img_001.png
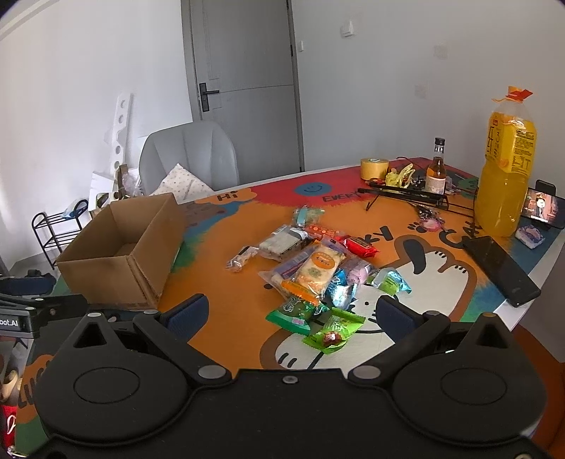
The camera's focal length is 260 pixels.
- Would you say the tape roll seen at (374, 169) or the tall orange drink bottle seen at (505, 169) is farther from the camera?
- the tape roll
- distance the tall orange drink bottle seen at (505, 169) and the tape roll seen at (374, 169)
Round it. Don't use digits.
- thirty-six centimetres
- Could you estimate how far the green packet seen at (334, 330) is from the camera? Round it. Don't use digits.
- twenty-six centimetres
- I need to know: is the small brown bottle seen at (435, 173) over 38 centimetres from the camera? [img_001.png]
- yes
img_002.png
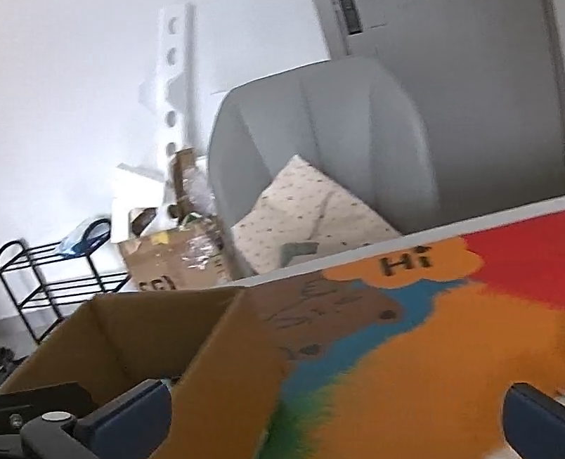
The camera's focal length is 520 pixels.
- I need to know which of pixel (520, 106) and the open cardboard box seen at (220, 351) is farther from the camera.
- pixel (520, 106)
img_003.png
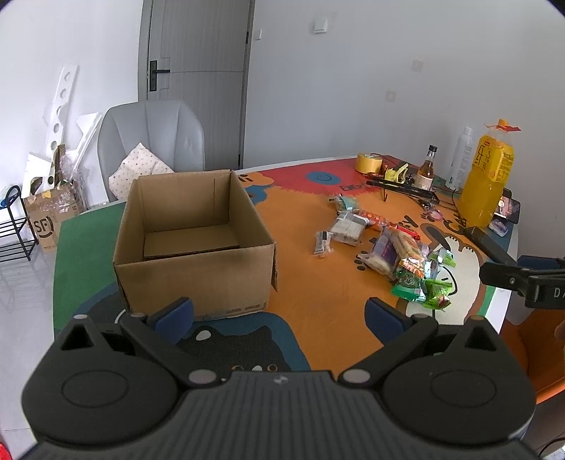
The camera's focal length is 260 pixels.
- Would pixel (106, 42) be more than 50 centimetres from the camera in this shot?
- yes
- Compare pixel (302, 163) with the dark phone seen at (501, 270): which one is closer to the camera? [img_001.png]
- the dark phone seen at (501, 270)
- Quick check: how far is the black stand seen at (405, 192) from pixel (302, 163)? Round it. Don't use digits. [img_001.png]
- one hundred seventy-nine centimetres
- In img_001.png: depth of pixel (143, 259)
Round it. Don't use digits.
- thirty-one centimetres
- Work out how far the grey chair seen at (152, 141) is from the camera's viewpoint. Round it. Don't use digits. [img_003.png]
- one hundred centimetres
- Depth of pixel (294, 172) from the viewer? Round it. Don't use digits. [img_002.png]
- one hundred eleven centimetres
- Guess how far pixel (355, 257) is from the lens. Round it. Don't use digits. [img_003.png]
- forty-one centimetres
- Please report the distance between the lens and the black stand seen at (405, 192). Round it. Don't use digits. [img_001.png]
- fifty-nine centimetres
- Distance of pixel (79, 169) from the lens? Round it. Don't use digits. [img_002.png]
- two hundred twelve centimetres
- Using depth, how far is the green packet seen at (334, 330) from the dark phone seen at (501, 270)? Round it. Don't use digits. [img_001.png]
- thirty centimetres
